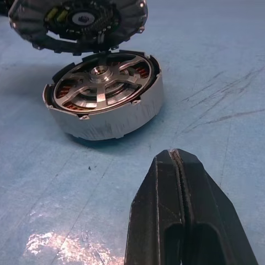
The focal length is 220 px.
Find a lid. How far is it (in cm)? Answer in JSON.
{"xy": [77, 19], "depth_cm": 16.1}
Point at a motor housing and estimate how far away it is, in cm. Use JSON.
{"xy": [110, 125], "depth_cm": 15.3}
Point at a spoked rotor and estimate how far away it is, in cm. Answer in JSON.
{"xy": [100, 82], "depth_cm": 17.1}
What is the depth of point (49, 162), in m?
0.17
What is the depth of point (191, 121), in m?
0.18
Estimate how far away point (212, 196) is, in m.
0.07
